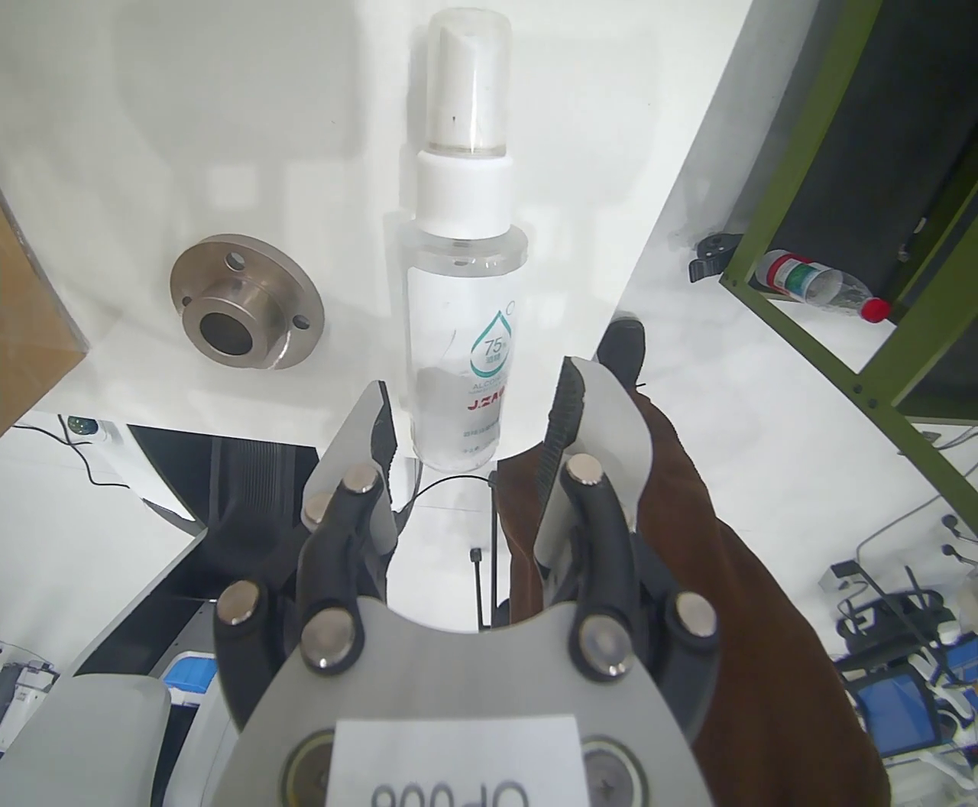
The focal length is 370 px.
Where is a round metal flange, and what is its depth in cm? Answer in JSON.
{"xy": [244, 300], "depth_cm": 12.5}
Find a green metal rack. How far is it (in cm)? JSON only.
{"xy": [842, 228], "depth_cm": 56.9}
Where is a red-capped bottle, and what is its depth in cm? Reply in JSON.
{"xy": [822, 288], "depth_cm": 54.5}
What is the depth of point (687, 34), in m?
0.089
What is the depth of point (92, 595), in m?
1.783
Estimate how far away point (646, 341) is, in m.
0.861
